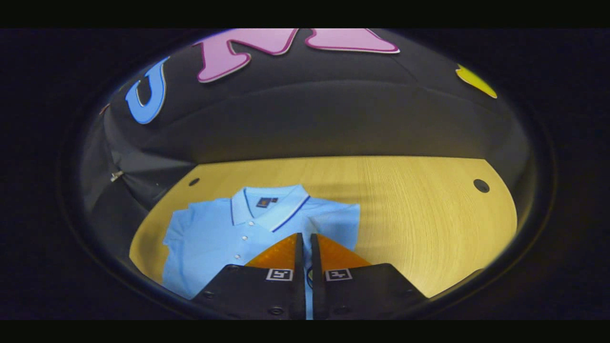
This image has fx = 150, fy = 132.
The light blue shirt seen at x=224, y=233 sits 232 millimetres from the camera.
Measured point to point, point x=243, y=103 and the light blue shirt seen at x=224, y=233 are 309 millimetres apart.
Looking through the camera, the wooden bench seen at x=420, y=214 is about 197 millimetres away.
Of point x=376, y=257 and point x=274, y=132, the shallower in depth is point x=376, y=257.
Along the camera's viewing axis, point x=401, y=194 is 249 millimetres out.
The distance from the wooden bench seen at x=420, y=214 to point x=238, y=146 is 503 millimetres.
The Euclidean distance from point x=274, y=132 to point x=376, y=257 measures 361 millimetres.
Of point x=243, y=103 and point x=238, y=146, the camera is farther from point x=238, y=146.
